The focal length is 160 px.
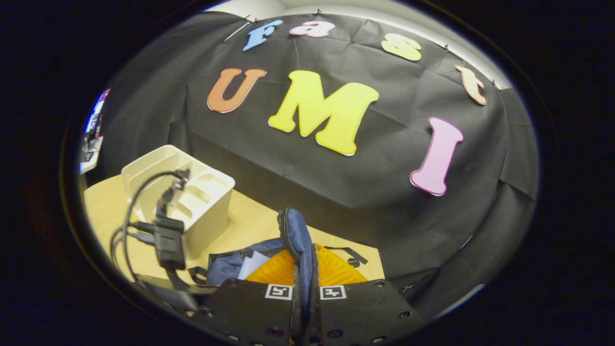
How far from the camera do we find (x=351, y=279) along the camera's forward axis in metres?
0.069

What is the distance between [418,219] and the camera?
0.465 meters

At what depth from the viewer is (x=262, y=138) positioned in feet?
1.891

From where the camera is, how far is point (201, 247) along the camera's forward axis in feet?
0.917

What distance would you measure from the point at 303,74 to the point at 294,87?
76 millimetres

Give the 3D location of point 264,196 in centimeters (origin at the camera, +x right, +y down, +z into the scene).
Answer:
(-19.0, 9.7, 63.2)

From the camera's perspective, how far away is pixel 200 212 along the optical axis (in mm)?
252

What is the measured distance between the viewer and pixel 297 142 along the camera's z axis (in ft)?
1.789

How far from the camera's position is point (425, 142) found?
391mm

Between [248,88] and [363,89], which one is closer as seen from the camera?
[363,89]

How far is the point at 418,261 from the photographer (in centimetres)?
47.6

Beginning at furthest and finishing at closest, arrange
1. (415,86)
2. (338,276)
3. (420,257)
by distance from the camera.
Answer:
(420,257) > (415,86) > (338,276)

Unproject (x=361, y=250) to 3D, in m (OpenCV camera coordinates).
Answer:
(0.226, 0.361, 0.566)

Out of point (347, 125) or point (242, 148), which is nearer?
point (347, 125)

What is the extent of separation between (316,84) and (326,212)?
1.835ft

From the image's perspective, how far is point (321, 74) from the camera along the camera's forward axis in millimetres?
463

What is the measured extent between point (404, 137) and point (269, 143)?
49.7 centimetres

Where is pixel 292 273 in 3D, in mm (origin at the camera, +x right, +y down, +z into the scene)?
(-10, 71, 80)

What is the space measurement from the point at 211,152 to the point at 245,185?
283 millimetres

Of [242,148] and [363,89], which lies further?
[242,148]

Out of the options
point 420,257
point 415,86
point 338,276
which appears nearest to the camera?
point 338,276

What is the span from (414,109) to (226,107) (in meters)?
0.800

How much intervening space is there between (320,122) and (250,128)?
299mm
